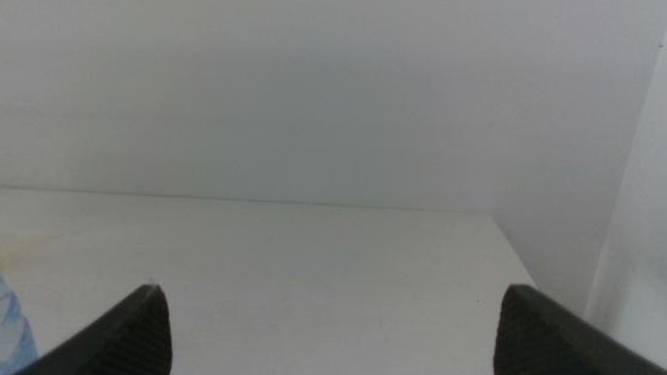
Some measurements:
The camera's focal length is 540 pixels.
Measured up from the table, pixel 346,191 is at 0.6 in.
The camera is 10.2 in above the table.
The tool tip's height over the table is 7.5 in.
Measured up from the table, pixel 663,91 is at 6.5 in.
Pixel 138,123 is 3.5 in above the table.
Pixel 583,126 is 4.5 in above the table.
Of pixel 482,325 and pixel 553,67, pixel 482,325 is lower.
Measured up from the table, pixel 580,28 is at 8.8 in.
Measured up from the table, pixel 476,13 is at 9.2 in.
